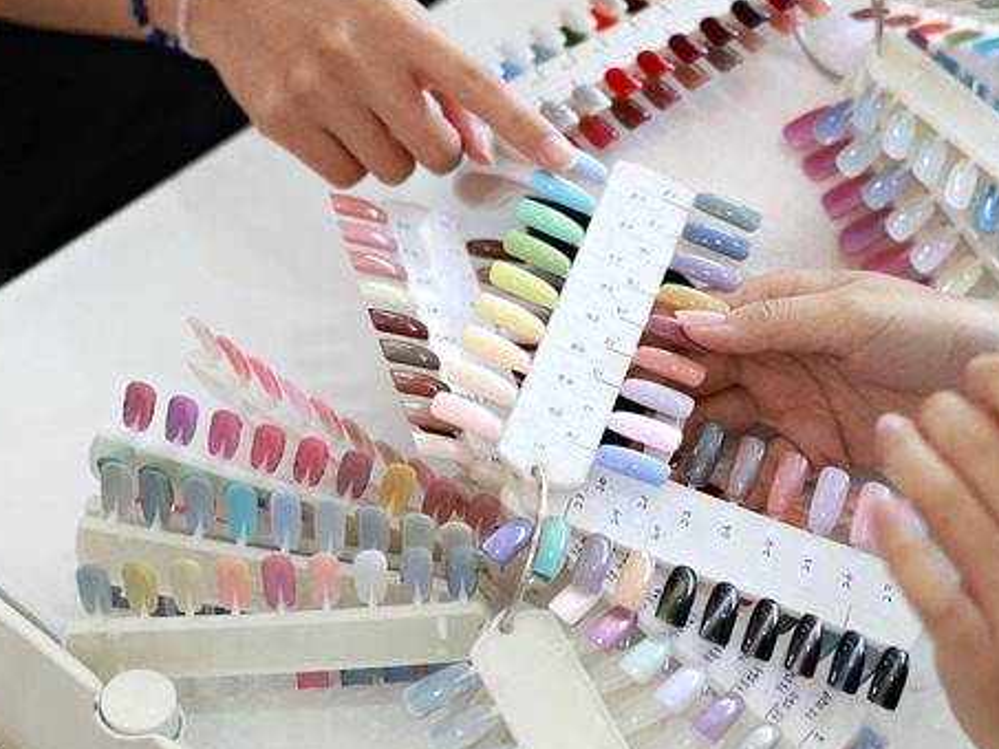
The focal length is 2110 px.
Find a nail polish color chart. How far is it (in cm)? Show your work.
Position in the image: (746, 551)
Endpoints: (574, 494), (918, 622)
Apparent span = sqrt((918 - 574)**2 + (622 - 494)**2) = 367 px
Physical span ~ 12.5 cm
Depth = focal length * physical span / apparent span = 2110 * 12.5 / 367 = 71.9 cm
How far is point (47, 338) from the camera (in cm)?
80.5
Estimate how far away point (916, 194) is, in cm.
83.1
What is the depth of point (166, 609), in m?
0.704
